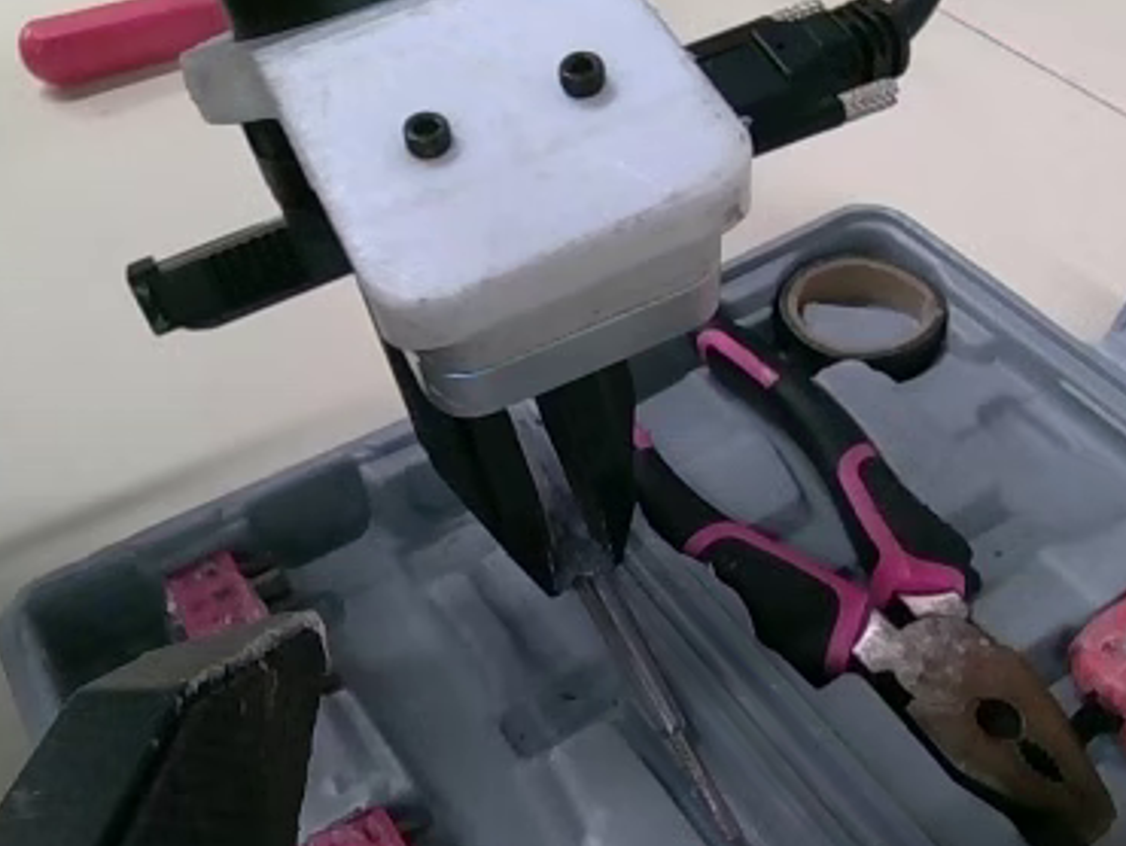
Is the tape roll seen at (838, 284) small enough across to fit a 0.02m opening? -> no
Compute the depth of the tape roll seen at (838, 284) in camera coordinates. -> 31.4cm
